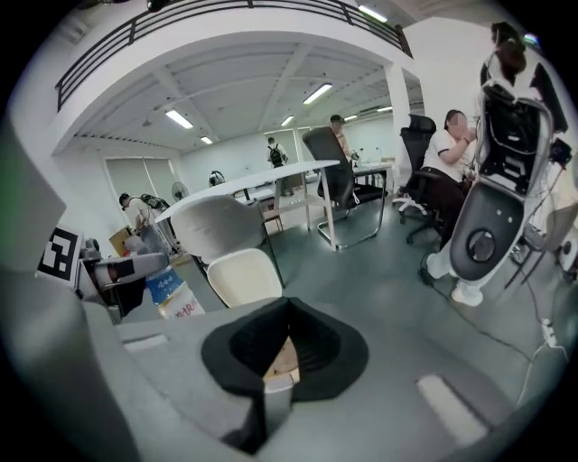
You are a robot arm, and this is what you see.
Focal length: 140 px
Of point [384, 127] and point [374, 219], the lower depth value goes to point [374, 219].
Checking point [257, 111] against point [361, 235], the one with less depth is point [361, 235].
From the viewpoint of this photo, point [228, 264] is 1.1 ft away.
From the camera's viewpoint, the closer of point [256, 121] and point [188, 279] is point [188, 279].
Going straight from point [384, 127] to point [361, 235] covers 20.4 ft.
